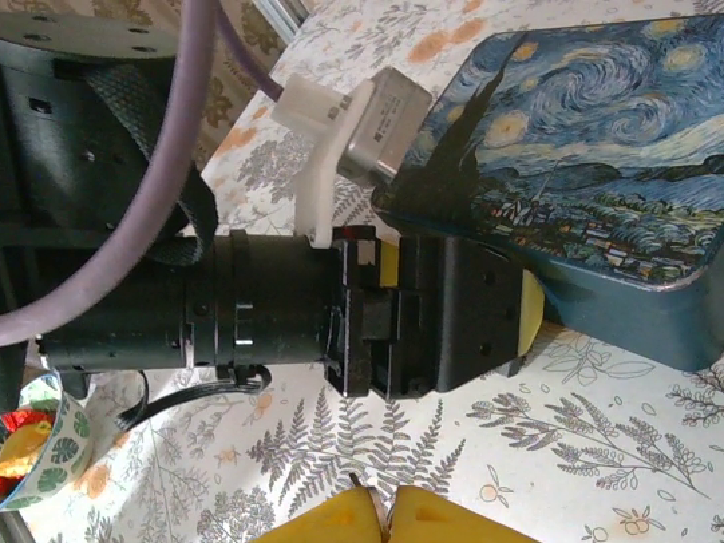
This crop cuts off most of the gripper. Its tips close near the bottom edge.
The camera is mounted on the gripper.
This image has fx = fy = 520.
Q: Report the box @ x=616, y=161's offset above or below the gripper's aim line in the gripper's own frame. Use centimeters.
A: 4.2 cm up
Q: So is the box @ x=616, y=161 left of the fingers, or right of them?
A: Right
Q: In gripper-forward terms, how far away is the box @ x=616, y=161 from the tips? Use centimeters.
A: Approx. 14.4 cm
